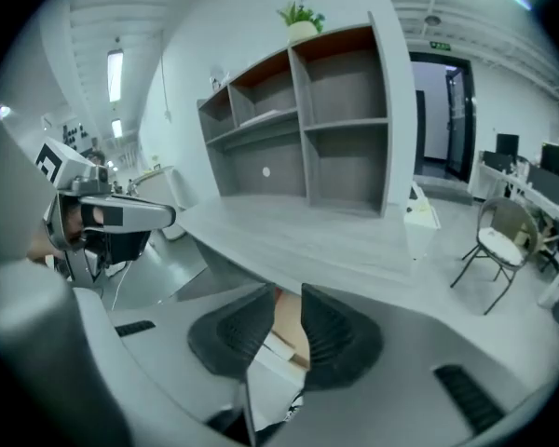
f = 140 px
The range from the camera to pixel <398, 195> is 38 cm.
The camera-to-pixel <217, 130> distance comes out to 69 cm.
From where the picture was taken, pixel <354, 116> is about 34 cm away.
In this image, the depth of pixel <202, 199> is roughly 129 cm.
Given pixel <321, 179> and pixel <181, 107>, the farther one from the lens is pixel <181, 107>.
